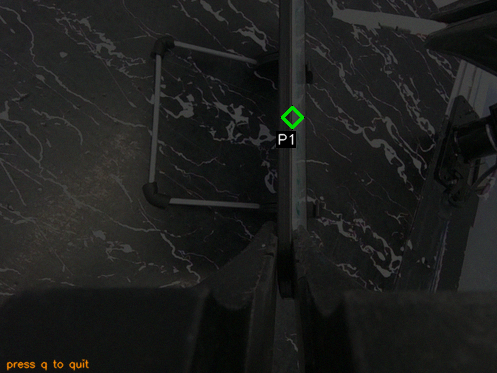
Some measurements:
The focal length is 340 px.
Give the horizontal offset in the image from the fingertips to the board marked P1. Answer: right 0.4 cm
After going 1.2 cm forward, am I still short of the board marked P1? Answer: yep
